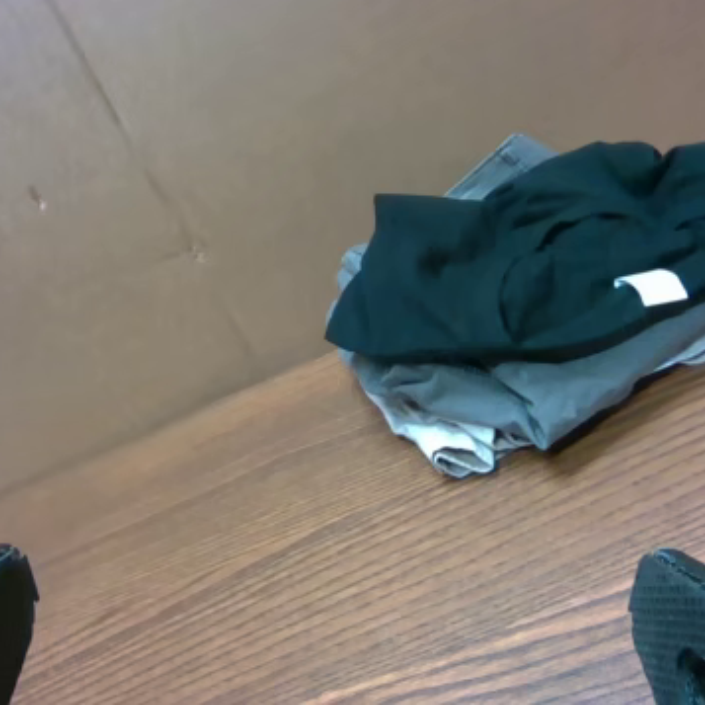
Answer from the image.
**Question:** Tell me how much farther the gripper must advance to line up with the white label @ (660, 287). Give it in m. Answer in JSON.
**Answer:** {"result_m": 0.270}

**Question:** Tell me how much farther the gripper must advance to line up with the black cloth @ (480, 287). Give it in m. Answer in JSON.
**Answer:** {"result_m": 0.295}

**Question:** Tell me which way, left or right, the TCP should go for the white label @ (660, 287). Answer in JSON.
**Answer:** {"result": "right"}

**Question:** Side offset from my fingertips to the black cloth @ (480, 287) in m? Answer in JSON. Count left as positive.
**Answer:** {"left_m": -0.087}

